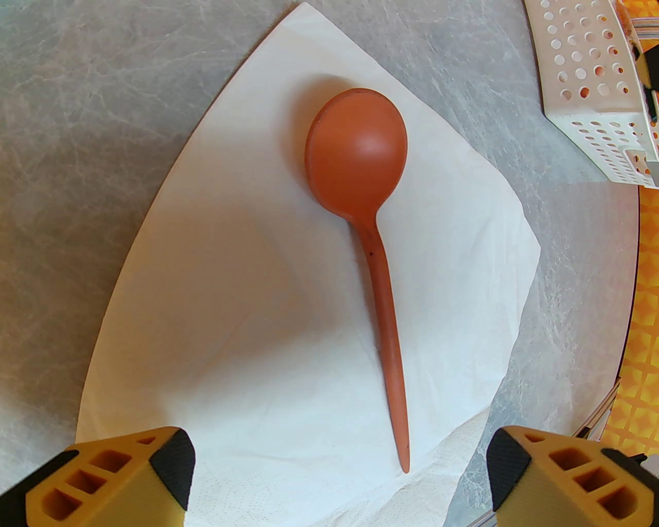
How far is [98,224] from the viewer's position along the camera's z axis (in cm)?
8.3

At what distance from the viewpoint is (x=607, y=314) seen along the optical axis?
12.50 inches

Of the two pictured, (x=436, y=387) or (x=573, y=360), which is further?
(x=573, y=360)

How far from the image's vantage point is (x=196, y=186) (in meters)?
0.096

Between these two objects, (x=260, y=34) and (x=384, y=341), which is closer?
(x=260, y=34)

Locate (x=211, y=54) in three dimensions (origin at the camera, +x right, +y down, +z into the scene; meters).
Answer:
(-0.040, -0.073, 0.090)

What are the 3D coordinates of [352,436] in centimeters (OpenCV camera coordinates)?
(0.9, 7.0, 13.7)

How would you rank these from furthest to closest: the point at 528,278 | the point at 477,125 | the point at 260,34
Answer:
the point at 528,278 → the point at 477,125 → the point at 260,34

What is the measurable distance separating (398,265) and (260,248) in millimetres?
56

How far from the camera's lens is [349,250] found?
0.124 metres

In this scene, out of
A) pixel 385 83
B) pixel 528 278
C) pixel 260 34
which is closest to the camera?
pixel 260 34

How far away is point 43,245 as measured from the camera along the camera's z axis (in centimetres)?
7.4

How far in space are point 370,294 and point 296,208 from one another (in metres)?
0.043

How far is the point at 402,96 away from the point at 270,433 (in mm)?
143

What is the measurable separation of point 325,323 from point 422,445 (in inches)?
3.76

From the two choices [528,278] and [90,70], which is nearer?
[90,70]

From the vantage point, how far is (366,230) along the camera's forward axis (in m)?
0.121

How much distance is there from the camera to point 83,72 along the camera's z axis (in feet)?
0.229

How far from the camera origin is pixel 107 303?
8.7cm

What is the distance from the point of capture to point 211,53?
0.295 ft

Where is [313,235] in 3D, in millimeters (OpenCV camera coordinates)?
(-6, -13, 116)

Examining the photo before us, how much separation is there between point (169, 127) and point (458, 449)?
216 mm

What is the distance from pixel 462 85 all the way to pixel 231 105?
116mm
